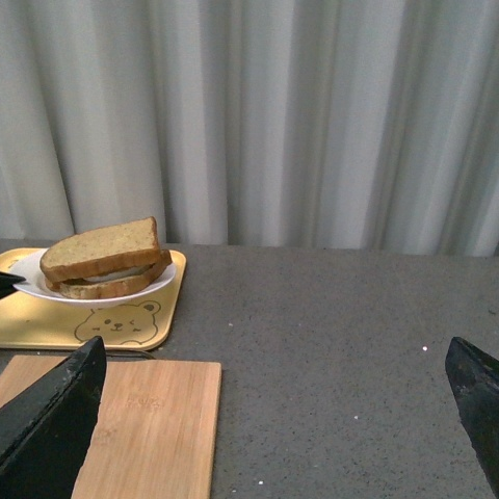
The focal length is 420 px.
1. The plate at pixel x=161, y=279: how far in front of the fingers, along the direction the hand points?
0.366 meters
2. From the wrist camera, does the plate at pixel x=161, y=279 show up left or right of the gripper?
Left
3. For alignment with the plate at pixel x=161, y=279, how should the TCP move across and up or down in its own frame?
0.101 meters left / 0.222 meters down
